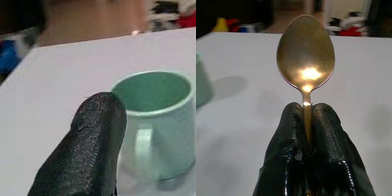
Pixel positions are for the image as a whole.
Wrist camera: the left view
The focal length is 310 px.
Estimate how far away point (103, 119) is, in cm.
7.8
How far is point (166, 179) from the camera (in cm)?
29.9
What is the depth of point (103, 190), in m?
0.06
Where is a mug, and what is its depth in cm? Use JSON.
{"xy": [156, 122], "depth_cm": 27.4}
